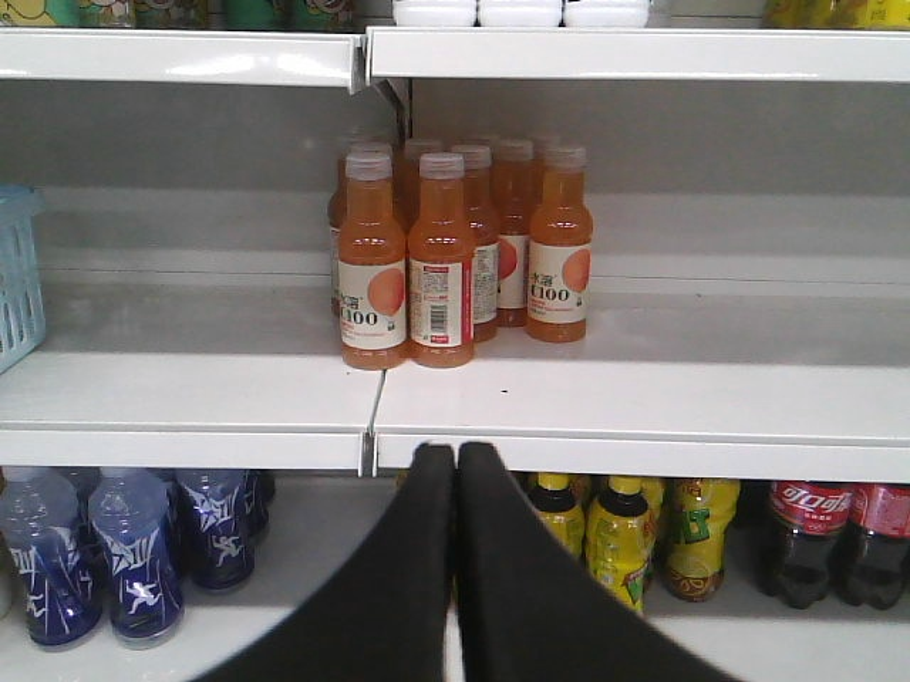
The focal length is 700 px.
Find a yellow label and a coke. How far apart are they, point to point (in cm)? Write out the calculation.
Yellow label: at (617, 543), depth ~ 67.4 cm
Coke: at (811, 510), depth ~ 73.8 cm
Gap in the image plane ~ 21.6 cm
Depth gap = 73.8 - 67.4 = 6.4 cm
Distance = sqrt(gap in the image plane**2 + depth gap**2) = sqrt(21.6**2 + 6.4**2) = 22.5 cm
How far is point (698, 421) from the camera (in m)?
0.58
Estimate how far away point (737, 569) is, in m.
0.84
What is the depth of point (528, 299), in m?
0.74
